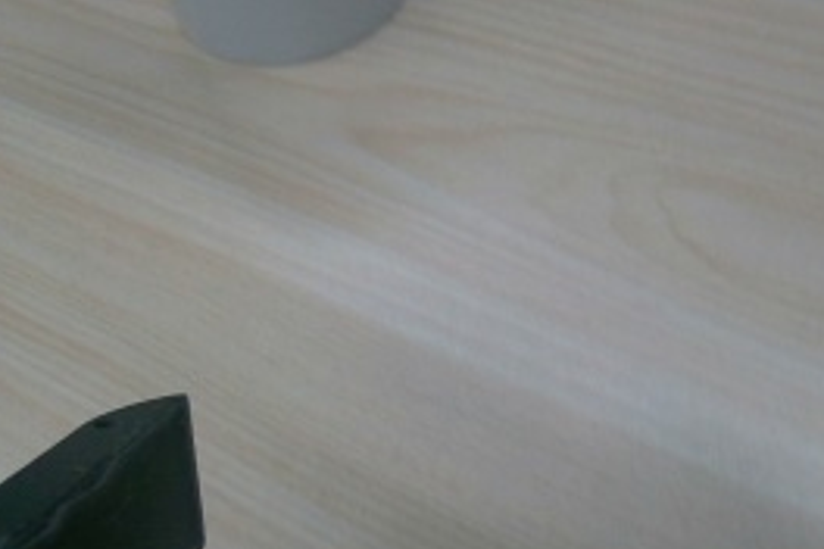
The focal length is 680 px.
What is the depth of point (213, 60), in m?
0.22
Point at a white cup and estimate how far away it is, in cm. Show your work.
Location: (254, 29)
Edges: (185, 31), (376, 31)
Size in pixels = 376 − 185 = 191 px
Physical size ≈ 6.4 cm
Distance from the camera = focal length × physical size ÷ size in pixels = 680 × 6.4 ÷ 191 = 22.8 cm
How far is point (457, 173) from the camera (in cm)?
19.1
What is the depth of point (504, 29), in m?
0.22
